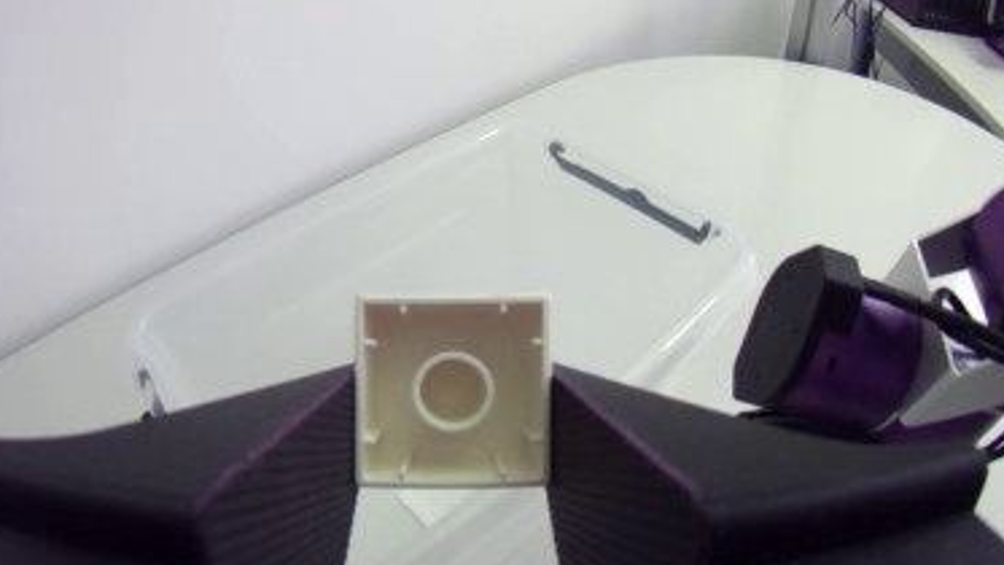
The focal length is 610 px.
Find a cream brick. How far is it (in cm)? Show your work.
Pixel: (456, 394)
Opposite edges: (452, 299), (452, 488)
Apparent span = 488 − 299 = 189 px
Physical span ≈ 3.2 cm
Depth = focal length × physical span / apparent span = 610 × 3.2 / 189 = 10.3 cm
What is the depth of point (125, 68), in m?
0.471
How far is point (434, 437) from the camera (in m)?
0.096
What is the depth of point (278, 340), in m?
0.329
